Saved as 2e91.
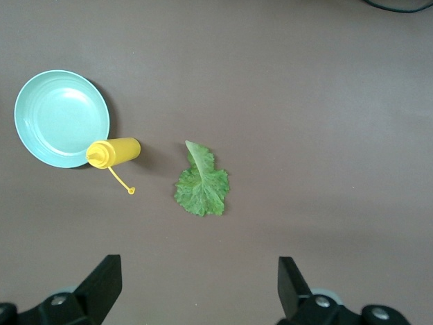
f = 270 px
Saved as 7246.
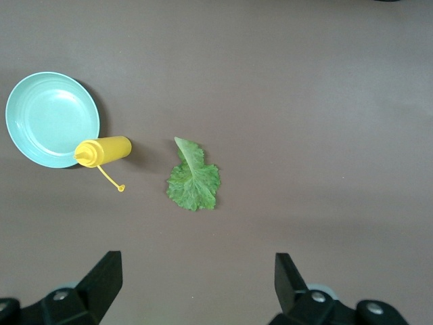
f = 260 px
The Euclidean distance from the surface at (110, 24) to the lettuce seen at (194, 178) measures 14.2 inches.
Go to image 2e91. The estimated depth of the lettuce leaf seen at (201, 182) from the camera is 22.3 inches.
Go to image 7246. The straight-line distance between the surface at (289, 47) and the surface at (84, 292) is 21.5 inches.
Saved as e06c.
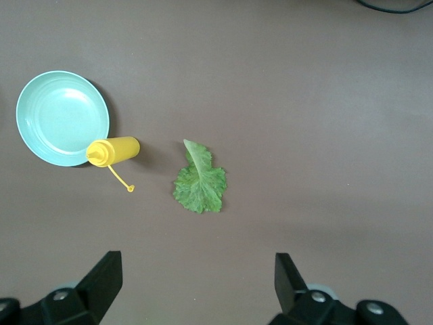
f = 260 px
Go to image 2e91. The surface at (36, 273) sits 24.9 inches from the camera.
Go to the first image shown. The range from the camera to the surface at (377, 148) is 22.0 inches.
